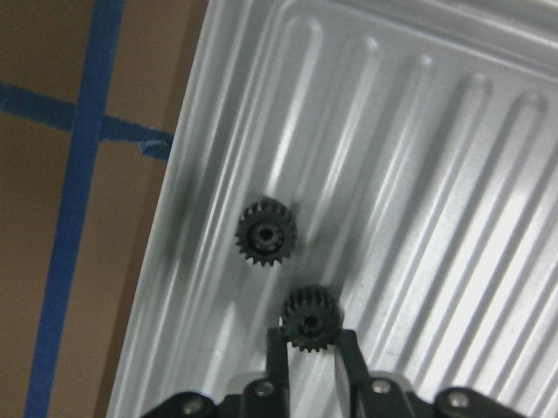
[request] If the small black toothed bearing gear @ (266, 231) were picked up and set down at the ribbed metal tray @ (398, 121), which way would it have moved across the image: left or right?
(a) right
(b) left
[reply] a
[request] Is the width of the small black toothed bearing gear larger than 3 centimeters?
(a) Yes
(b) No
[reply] b
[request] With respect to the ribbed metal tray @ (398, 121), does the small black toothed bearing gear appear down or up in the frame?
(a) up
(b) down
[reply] b
